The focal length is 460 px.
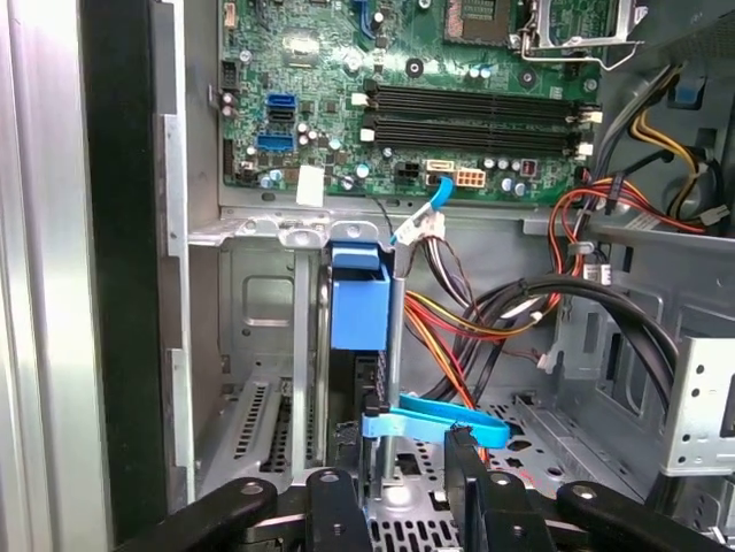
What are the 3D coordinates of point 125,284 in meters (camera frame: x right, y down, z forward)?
(-0.077, 0.001, 0.145)

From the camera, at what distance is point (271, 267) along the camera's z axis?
321 mm

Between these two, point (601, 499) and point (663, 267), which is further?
point (663, 267)

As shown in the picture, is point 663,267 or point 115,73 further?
point 663,267

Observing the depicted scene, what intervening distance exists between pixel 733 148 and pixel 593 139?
12.2cm

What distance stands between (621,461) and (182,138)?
0.958 ft

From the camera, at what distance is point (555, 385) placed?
354 mm

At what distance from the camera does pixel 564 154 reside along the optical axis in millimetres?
307

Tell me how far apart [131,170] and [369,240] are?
80mm

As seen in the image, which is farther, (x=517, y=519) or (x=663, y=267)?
(x=663, y=267)

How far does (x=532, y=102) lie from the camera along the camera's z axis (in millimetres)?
297

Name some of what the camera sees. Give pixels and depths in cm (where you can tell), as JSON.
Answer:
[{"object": "thin blue ribbon cable", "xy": [445, 419]}, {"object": "disk", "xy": [358, 306], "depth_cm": 17.1}]

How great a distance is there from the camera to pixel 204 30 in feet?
0.823

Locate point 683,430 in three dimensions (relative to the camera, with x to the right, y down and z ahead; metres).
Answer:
(0.132, 0.062, 0.188)

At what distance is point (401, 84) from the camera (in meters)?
0.292

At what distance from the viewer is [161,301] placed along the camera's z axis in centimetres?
14.9

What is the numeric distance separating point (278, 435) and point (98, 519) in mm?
108

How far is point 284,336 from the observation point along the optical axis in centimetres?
33.2
